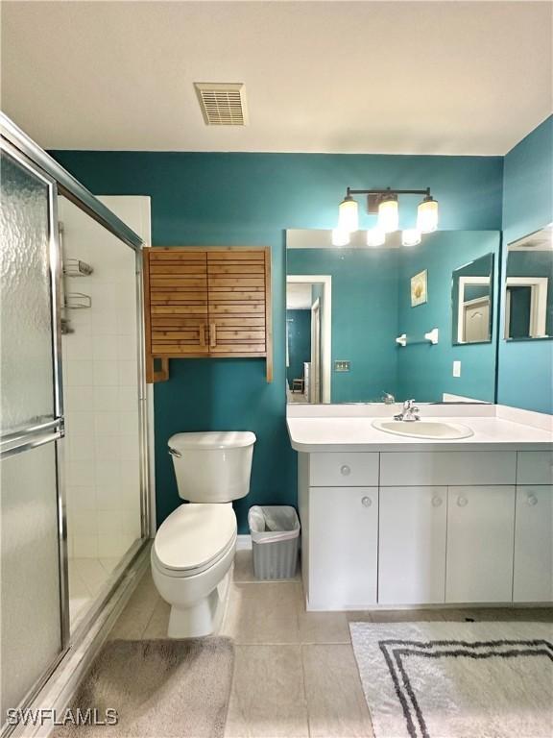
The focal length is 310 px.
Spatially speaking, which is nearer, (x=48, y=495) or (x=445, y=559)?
(x=48, y=495)

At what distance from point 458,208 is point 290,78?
1184 millimetres

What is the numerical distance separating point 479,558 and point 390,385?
2.99 ft

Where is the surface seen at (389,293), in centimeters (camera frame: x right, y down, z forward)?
(66, -44, 182)

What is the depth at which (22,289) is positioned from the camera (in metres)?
1.05

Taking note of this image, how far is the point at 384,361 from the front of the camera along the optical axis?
1856mm

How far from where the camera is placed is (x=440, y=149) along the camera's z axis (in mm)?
1780

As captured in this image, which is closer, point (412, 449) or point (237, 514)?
point (412, 449)

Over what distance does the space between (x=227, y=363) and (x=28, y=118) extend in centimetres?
156

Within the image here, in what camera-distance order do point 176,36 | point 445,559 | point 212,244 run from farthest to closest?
point 212,244 > point 445,559 > point 176,36

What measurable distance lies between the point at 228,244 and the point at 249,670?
1.98 m

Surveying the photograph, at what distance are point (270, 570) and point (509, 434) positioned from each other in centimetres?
138

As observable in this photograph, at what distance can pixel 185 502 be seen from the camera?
6.27 ft

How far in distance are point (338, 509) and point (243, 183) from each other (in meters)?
1.81

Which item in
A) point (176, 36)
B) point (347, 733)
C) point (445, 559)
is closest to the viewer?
point (347, 733)

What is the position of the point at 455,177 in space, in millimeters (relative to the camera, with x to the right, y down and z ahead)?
(1057, -1130, 1849)

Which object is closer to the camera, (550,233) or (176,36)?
(176,36)

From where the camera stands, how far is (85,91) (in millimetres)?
1399

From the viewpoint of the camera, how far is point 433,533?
139 cm

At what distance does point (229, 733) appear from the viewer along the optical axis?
990mm

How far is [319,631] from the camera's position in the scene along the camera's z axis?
1.34 m

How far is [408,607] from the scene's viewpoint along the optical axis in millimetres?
1452

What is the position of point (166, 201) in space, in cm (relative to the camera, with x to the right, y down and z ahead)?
(-64, -98, 183)
